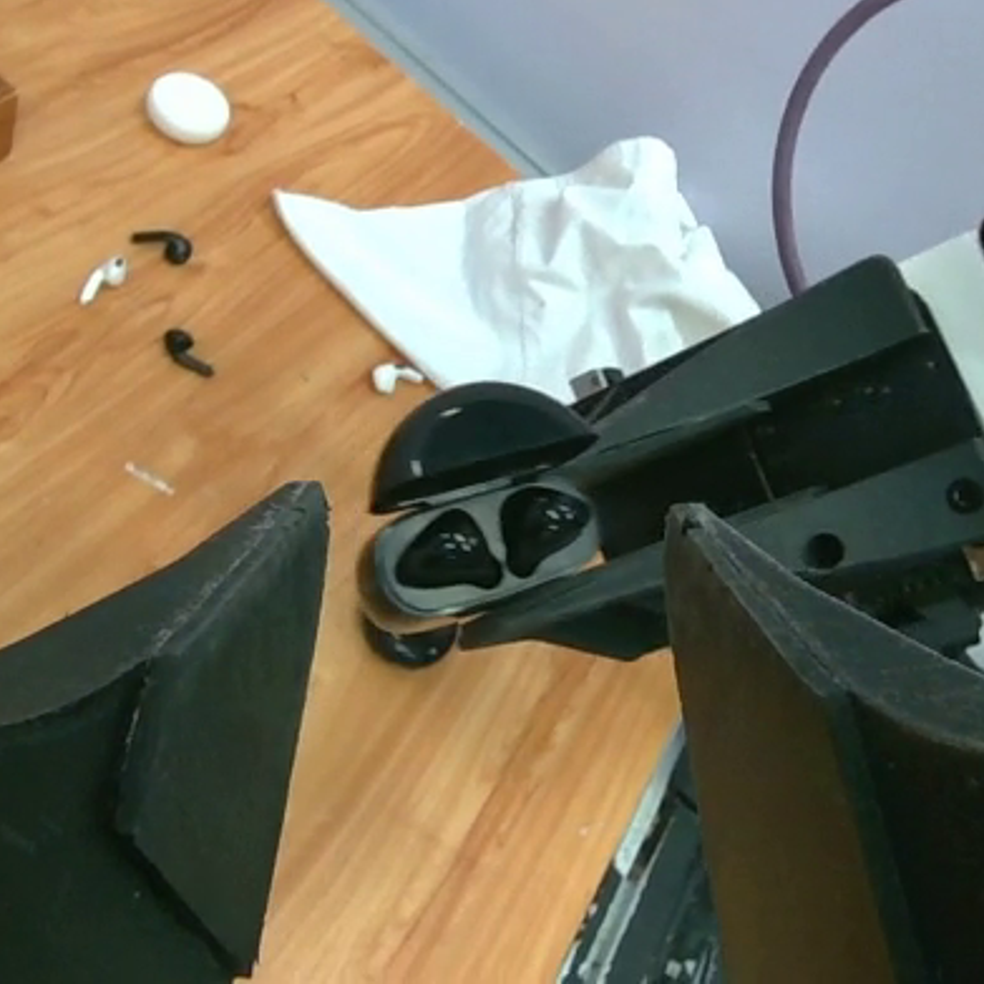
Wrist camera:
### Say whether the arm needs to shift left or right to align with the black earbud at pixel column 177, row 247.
left

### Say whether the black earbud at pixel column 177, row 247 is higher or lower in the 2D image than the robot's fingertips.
higher

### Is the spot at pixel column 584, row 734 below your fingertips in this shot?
yes

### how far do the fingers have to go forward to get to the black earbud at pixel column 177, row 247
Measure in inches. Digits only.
12.8

